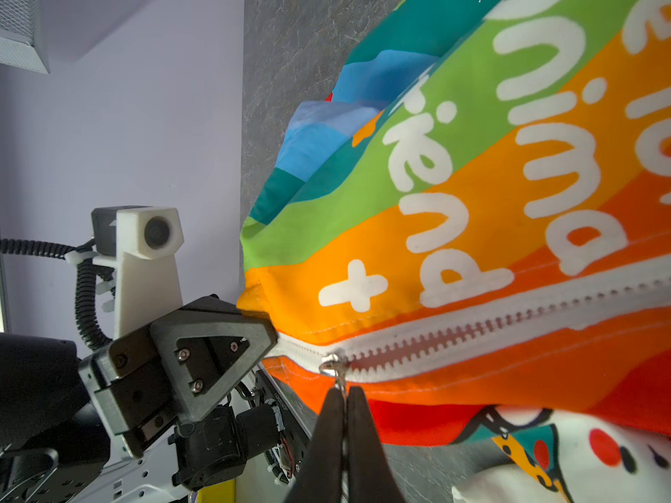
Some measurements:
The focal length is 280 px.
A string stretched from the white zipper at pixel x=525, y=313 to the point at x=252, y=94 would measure 55.6 centimetres.
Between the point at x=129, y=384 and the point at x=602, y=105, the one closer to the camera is the point at x=602, y=105.
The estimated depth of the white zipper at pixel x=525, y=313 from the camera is 10.9 centimetres.
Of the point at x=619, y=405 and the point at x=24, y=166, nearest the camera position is the point at x=619, y=405.
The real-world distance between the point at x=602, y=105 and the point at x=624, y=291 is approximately 6.0 centimetres.
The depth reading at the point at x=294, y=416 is 45.7 centimetres.
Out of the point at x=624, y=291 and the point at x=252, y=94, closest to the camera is the point at x=624, y=291.
